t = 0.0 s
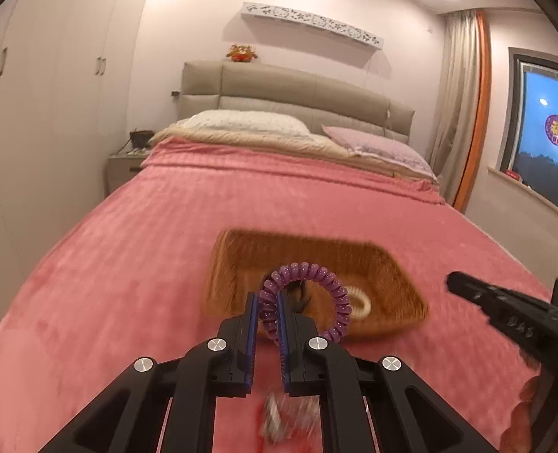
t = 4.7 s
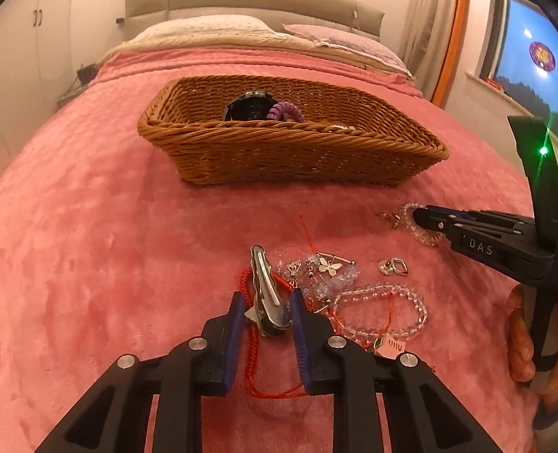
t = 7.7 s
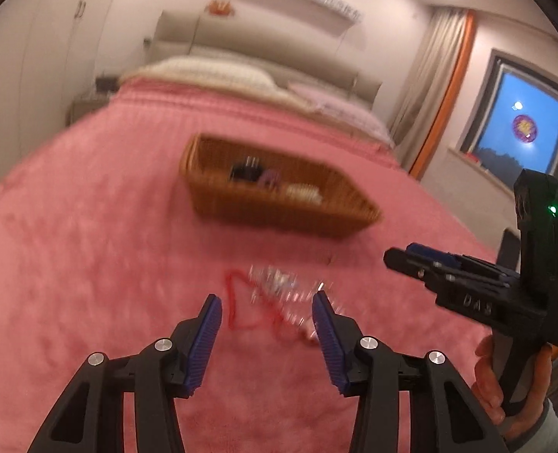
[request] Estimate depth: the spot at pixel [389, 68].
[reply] About 1.81 metres
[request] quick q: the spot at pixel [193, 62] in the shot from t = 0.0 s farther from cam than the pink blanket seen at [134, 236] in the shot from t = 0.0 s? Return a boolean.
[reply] True
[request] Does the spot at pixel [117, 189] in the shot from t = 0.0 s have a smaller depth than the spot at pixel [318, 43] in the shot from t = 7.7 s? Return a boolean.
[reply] True
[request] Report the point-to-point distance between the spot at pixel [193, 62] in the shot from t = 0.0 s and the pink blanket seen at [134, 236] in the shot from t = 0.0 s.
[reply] About 1.54 metres
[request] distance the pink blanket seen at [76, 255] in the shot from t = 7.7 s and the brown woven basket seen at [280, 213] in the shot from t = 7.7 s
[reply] About 0.24 metres
